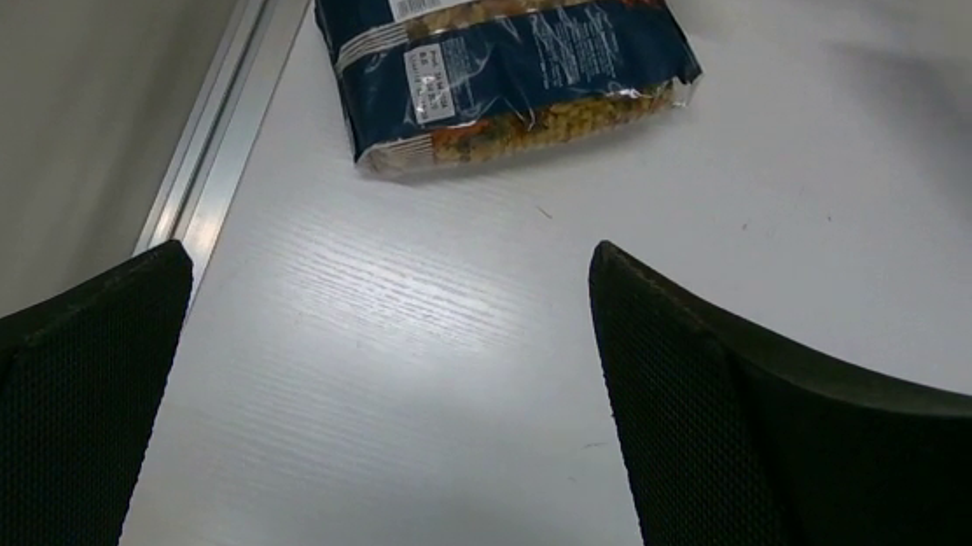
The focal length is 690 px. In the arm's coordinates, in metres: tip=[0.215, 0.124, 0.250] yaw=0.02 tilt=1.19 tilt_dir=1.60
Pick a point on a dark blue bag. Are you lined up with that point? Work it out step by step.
Dark blue bag: pixel (509, 46)
Where the gripper would land if lowered straight down: (406, 337)
Offset right in the image ≈ 0.053 m
Offset up in the image ≈ 0.142 m
Image right, in the arm's axes = (cos(yaw), sin(yaw)) = (cos(0.02), sin(0.02)) = (1.000, 0.020)
Image up, in the arm's axes = (-sin(yaw), cos(yaw)) = (-0.020, 1.000)
Move = offset right × image right + offset up × image up = 0.053 × (1.000, 0.020) + 0.142 × (-0.020, 1.000) = (0.050, 0.143) m
New position = tip + move = (0.215, 0.124) + (0.050, 0.143) = (0.265, 0.267) m
Length of the move = √(0.050² + 0.143²) = 0.151 m
Lined up (within 0.02 m)? 0.151 ≥ 0.02, so no
